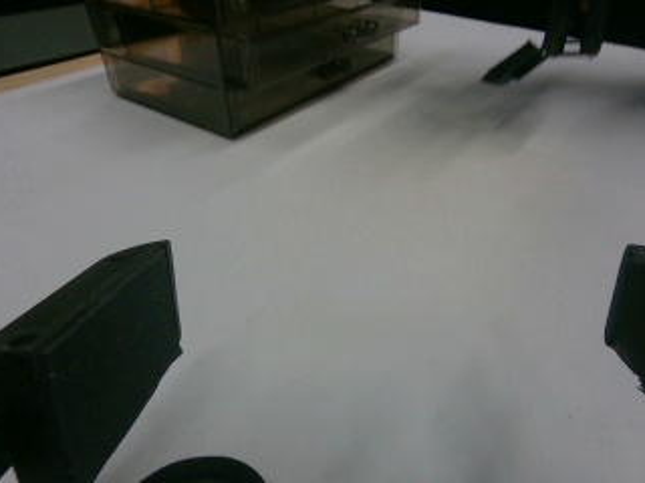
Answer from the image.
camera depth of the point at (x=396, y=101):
35 centimetres
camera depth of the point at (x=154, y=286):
8 centimetres
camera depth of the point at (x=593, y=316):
18 centimetres
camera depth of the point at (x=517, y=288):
19 centimetres
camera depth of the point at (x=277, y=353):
17 centimetres
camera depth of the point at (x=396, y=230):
22 centimetres
